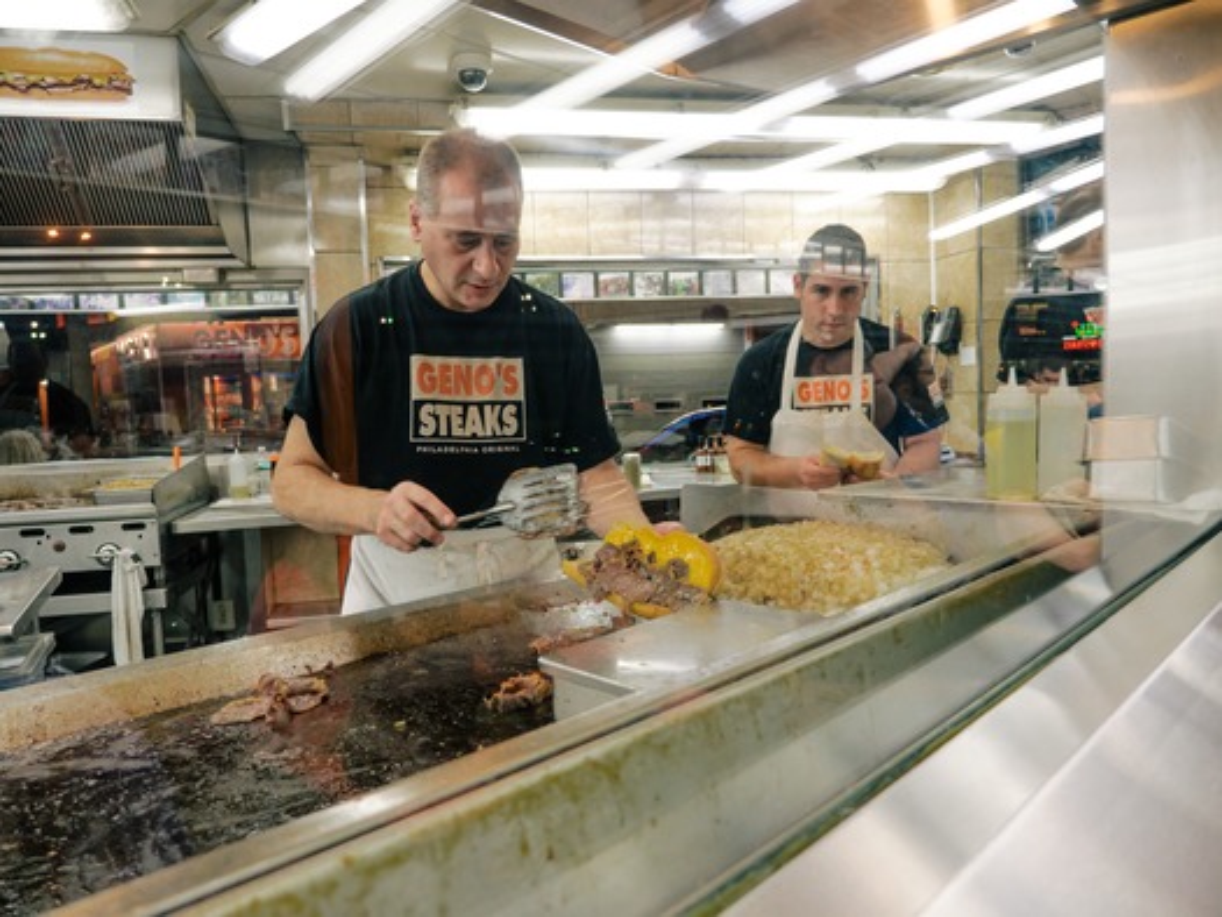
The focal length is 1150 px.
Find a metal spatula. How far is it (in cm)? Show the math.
Location: (536, 503)
Edges: (459, 517), (578, 494)
Span in the image = sqrt((578 - 459)^2 + (517 - 494)^2) = 121 px
True span ≈ 20.0 cm
Distance = focal length * true span / span in the image = 1150 * 20.0 / 121 = 190.1 cm
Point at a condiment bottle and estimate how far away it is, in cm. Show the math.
Location: (1011, 443)
Edges: (1009, 499), (1011, 368)
Span in the image = sqrt((1011 - 1009)^2 + (499 - 368)^2) = 131 px
True span ≈ 25.2 cm
Distance = focal length * true span / span in the image = 1150 * 25.2 / 131 = 221.2 cm
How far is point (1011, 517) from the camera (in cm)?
209.6
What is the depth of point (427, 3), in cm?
125.2
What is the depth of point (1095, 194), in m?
2.353
